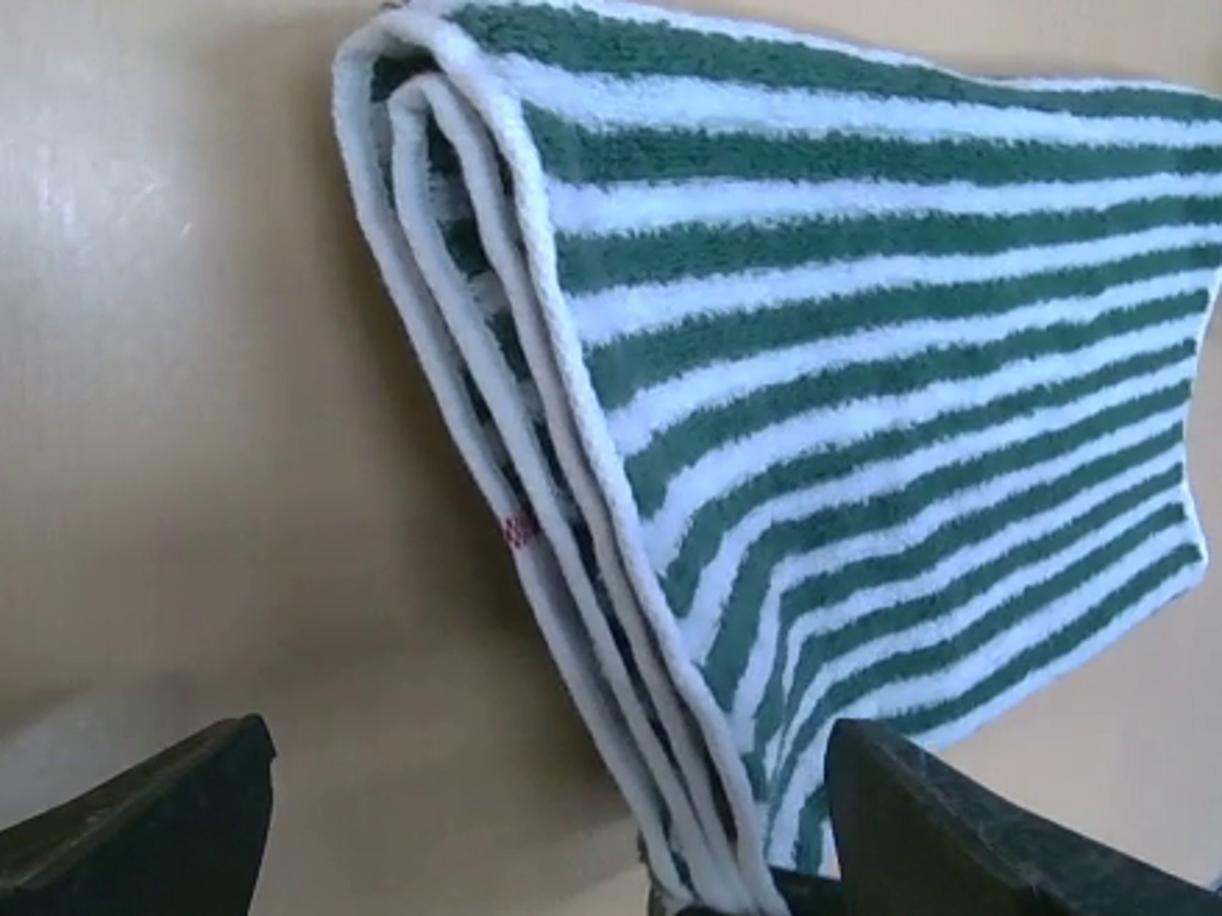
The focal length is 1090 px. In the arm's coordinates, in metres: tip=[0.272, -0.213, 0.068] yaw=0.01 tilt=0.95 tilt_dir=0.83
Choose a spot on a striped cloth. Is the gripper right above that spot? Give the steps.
Striped cloth: pixel (808, 329)
Spot straight below the gripper: (338, 661)
Gap right in the picture ≈ 0.097 m
Gap up in the picture ≈ 0.055 m
Picture right, in the arm's axes = (cos(yaw), sin(yaw)) = (cos(0.01), sin(0.01)) = (1.000, 0.010)
Picture up, in the arm's axes = (-sin(yaw), cos(yaw)) = (-0.010, 1.000)
Move = gap right * picture right + gap up * picture up = 0.097 * (1.000, 0.010) + 0.055 * (-0.010, 1.000) = (0.096, 0.056) m
New position = tip + move = (0.272, -0.213) + (0.096, 0.056) = (0.368, -0.157) m
Distance to move = sqrt(0.096^2 + 0.056^2) = 0.111 m
Lined up (within 0.02 m)? 0.111 >= 0.02, so no
